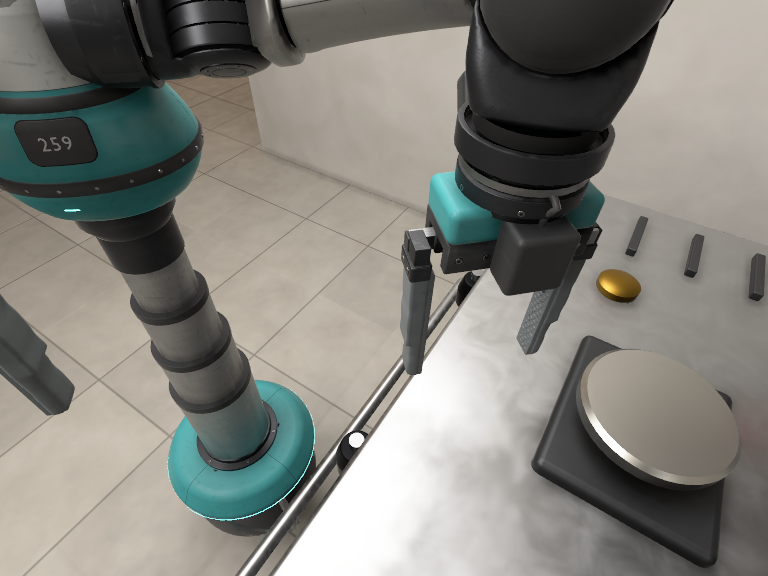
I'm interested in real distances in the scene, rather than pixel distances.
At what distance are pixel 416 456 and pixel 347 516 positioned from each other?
0.350 ft

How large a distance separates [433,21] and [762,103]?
4.989 ft

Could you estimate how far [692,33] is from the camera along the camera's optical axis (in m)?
1.342

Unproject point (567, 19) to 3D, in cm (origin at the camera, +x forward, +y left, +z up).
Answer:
(14.1, -5.9, 8.7)

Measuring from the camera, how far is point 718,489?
1.635 feet

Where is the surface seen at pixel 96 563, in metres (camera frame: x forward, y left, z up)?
(1.225, 0.809, -0.775)

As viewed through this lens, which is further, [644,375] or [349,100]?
[349,100]

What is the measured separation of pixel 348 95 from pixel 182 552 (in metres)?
2.011

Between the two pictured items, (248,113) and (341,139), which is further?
(248,113)

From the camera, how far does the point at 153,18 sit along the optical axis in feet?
1.353

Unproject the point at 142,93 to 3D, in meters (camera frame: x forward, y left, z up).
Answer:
(0.473, 0.263, 0.212)

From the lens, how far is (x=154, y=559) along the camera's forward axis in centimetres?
123.4

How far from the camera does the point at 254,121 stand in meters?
3.123

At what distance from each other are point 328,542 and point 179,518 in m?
1.087

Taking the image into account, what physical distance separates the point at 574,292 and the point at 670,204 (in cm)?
125.9

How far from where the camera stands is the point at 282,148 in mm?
2715

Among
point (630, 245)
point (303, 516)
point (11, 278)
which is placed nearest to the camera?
point (630, 245)

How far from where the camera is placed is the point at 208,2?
0.402 m

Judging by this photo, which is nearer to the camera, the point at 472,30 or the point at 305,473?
the point at 472,30

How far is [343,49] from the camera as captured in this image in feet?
6.728

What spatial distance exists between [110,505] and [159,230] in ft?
3.843

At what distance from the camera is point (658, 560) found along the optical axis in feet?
1.526

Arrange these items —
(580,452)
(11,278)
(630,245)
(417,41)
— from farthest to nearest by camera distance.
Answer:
(11,278) → (417,41) → (630,245) → (580,452)
